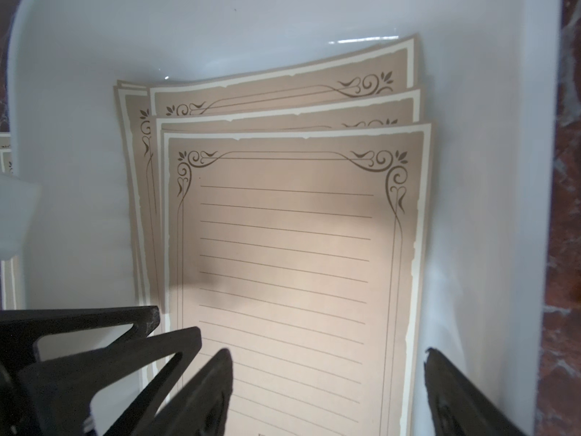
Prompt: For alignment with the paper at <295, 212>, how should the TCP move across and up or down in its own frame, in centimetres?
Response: 2.2 centimetres to the left and 2.1 centimetres up.

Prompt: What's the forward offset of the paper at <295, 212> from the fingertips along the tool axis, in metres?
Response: 0.081 metres.

